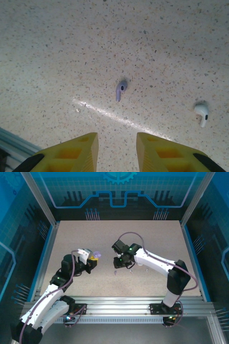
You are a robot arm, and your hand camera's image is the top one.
Q: What distance is the loose purple earbud seen at (120,90) from the camera at?
A: 19.8 cm
Q: Compared with the table seen at (54,54), is the white earbud seen at (202,114) closer to the camera? (Y/N)
A: Y
Q: Let me check the distance from the table seen at (54,54) to the loose purple earbud seen at (120,90).
A: 12.5 cm
Q: What depth would a depth sensor at the camera report for pixel (83,12)?
A: 20.2 cm
Q: What's the depth of pixel (118,52) in this frame?
A: 20.1 cm
Q: By how much does the camera's distance to pixel (6,61) exceed its distance to pixel (128,48)?
A: 5.4 cm
Q: What depth does the camera see pixel (204,56) at?
A: 17.7 cm
